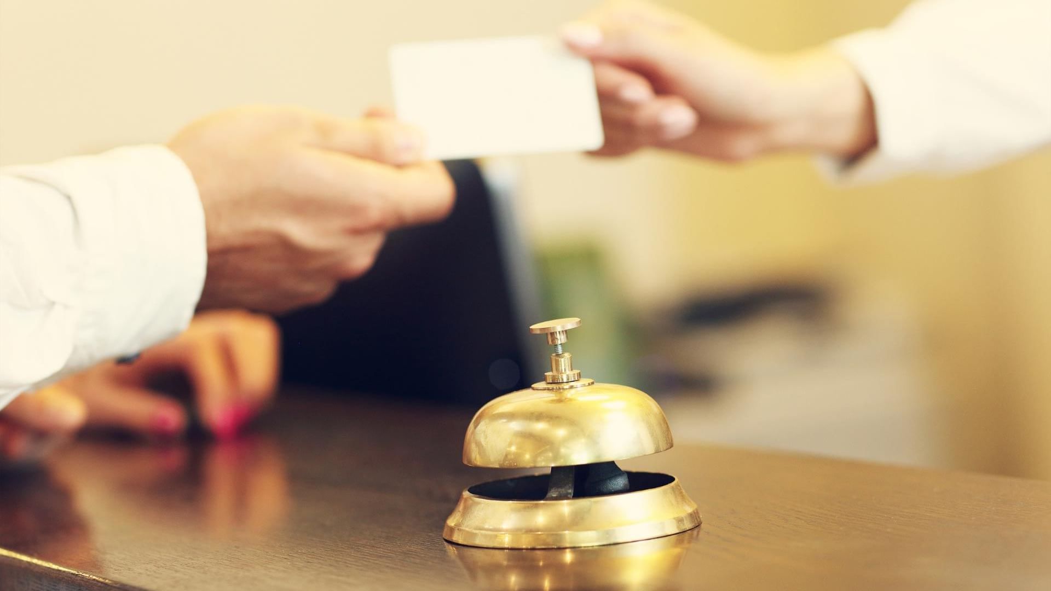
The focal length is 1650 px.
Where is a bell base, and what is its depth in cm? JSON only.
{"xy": [569, 516], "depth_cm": 52.3}
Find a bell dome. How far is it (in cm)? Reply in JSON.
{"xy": [566, 428], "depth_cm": 53.1}
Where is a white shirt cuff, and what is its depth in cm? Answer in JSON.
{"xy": [889, 108], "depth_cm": 91.0}
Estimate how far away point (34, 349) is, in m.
0.641
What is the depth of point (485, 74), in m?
0.750
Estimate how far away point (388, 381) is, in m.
1.295
